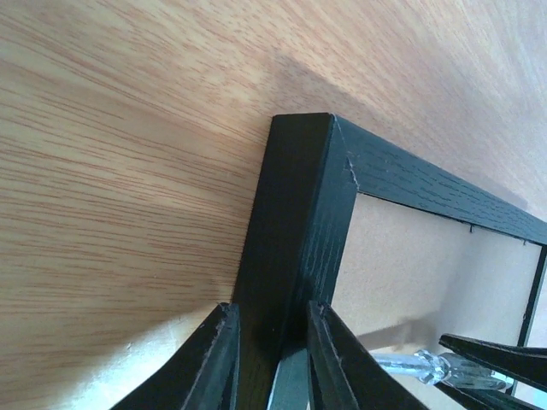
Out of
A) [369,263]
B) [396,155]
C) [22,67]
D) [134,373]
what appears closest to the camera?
[22,67]

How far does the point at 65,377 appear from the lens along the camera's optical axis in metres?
0.080

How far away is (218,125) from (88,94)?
3.4 centimetres

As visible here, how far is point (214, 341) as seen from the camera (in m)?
0.069

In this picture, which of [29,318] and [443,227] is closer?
[29,318]

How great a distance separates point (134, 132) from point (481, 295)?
25.6cm

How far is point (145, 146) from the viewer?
3.26 inches

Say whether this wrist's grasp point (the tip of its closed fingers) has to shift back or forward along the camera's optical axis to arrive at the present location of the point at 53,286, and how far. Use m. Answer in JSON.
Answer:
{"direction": "back", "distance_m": 0.020}

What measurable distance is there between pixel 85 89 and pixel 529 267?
369mm

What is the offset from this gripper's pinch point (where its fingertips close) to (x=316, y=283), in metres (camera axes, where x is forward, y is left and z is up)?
(0.002, -0.013, 0.010)

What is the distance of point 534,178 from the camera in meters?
0.327

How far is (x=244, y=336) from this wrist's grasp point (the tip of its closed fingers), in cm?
1.3

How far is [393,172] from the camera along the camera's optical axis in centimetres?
11.4

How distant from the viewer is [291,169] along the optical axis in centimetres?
9.7

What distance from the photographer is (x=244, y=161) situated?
103mm

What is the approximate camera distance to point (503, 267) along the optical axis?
0.256 metres

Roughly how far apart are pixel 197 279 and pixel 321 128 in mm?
56

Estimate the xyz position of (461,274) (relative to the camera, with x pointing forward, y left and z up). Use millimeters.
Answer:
(205, -118, -45)

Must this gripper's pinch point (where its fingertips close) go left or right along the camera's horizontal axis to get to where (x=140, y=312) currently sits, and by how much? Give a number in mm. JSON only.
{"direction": "left", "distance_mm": 36}

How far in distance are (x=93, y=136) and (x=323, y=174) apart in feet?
0.186

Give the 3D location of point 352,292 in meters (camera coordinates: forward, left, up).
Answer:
(0.134, -0.033, -0.036)

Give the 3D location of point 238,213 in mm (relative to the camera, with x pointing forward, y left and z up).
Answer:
(105, 10, -4)

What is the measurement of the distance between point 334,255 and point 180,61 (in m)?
0.068

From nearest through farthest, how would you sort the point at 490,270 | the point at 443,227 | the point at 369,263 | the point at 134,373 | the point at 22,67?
1. the point at 22,67
2. the point at 134,373
3. the point at 369,263
4. the point at 443,227
5. the point at 490,270

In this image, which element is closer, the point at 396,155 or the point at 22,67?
the point at 22,67

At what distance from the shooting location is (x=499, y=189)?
26.6 cm
